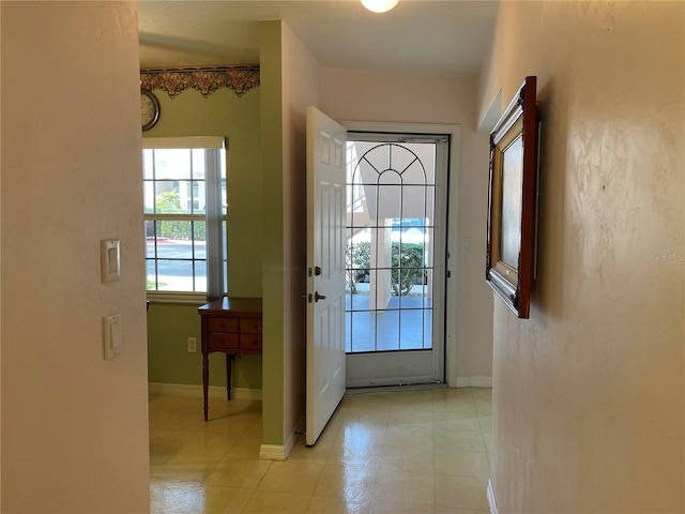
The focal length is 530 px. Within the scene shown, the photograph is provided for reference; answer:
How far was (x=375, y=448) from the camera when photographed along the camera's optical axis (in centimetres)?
306

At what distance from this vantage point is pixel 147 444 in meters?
1.45

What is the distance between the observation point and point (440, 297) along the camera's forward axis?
13.5ft

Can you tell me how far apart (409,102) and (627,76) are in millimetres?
3006

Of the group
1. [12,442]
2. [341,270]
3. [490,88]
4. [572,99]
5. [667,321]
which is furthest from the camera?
[341,270]

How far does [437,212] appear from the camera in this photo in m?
4.04

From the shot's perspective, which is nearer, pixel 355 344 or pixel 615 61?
pixel 615 61

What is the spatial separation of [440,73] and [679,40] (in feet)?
10.4

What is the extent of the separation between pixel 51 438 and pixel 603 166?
1.21 metres

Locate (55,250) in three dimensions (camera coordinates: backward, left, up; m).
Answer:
(-1.03, 0.56, 0.01)

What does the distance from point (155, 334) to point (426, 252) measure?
2140 mm

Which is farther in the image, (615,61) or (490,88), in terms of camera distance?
(490,88)

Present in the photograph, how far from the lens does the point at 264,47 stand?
2.78 metres

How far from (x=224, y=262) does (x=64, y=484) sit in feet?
9.06

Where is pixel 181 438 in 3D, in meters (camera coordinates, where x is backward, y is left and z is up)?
(-3.21, 0.98, -1.11)

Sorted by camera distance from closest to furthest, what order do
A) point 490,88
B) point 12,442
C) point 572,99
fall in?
point 12,442
point 572,99
point 490,88

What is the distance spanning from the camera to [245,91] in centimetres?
364

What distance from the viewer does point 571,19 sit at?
49.9 inches

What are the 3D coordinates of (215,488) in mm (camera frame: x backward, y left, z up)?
(-2619, 630, -1152)

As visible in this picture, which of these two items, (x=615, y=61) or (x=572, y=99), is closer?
(x=615, y=61)

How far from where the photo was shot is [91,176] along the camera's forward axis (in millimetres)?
1161

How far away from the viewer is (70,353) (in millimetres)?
1089

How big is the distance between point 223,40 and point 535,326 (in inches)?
97.8
